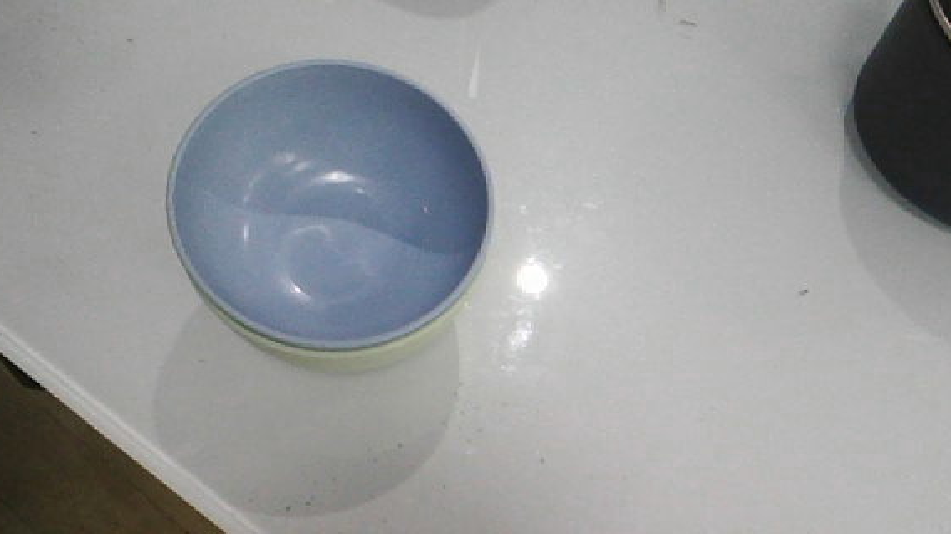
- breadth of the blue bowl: 5.2 inches.
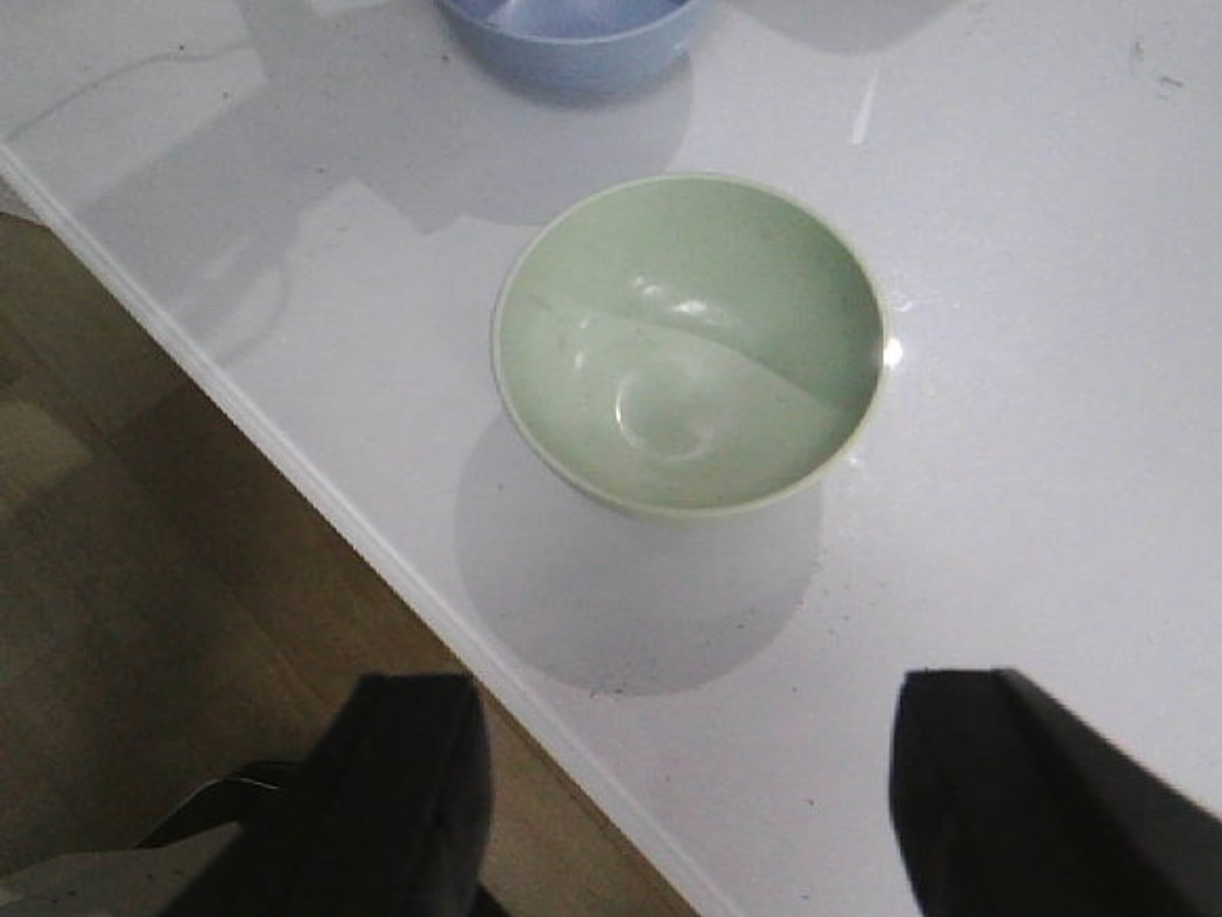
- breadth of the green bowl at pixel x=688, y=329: 5.0 inches.
